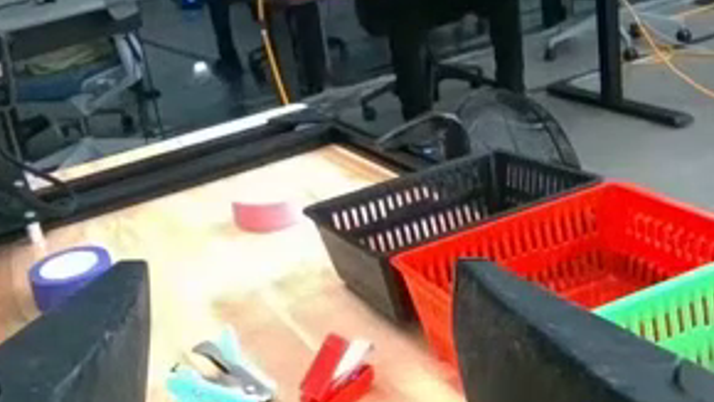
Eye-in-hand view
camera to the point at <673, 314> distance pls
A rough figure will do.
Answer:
37 cm
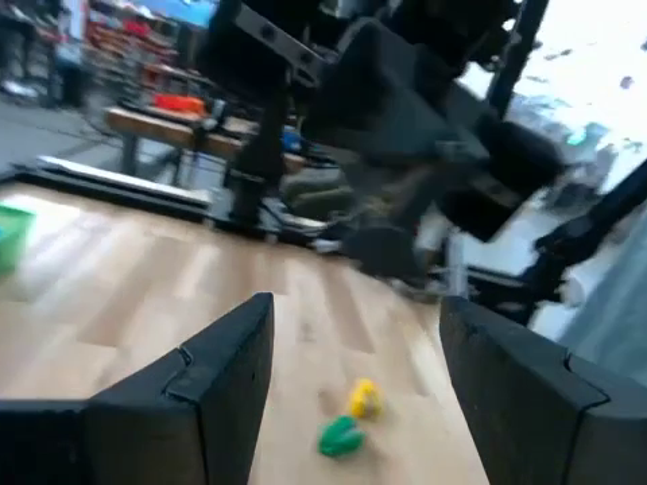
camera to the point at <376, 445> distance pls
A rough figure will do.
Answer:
37 cm
